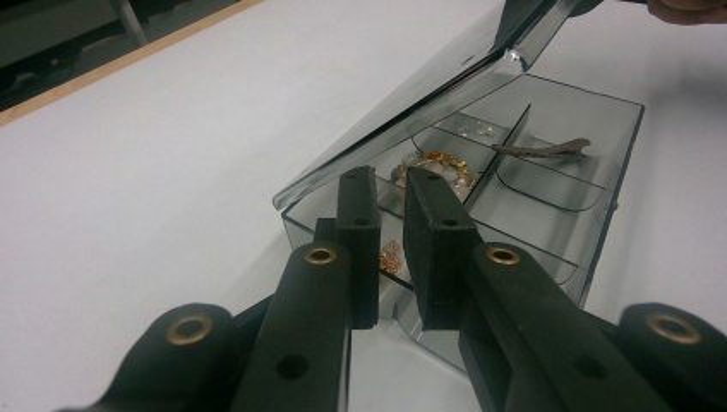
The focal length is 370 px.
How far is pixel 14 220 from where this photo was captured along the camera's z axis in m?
0.228

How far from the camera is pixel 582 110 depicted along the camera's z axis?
9.26 inches

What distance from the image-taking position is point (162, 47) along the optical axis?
42.4cm

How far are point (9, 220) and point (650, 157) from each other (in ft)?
1.375

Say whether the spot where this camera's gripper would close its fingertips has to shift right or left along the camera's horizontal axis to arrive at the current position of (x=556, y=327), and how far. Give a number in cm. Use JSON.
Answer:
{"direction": "right", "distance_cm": 2.0}

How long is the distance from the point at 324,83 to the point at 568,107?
19.5 centimetres

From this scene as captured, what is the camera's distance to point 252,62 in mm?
360

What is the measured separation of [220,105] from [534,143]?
0.813ft

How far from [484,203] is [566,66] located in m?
0.208

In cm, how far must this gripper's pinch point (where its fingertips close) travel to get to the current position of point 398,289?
3.7

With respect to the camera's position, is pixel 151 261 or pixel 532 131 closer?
pixel 151 261

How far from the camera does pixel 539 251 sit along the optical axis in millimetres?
201

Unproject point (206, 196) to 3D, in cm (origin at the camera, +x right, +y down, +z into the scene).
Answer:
(-10.1, -0.6, 23.9)

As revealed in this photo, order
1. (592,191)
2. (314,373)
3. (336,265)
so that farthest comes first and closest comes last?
1. (592,191)
2. (336,265)
3. (314,373)

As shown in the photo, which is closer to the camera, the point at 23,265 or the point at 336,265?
the point at 336,265

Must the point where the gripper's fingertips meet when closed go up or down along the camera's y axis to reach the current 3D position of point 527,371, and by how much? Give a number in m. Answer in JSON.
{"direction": "down", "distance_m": 0.023}

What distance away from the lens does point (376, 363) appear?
6.54 inches

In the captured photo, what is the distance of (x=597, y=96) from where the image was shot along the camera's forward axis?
0.225m

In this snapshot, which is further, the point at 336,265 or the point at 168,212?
the point at 168,212

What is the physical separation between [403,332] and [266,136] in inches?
7.02

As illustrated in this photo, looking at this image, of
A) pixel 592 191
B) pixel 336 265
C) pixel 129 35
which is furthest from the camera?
pixel 129 35

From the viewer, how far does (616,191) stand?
6.70 inches

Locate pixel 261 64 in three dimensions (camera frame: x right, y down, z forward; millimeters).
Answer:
(-98, -136, 356)

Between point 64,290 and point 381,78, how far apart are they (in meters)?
0.274

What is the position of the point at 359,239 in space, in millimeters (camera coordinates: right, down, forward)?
(-1, 7, 82)

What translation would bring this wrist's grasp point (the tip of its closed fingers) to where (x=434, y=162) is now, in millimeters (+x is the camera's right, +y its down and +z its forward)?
(35, -30, 123)

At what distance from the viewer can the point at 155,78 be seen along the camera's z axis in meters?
0.343
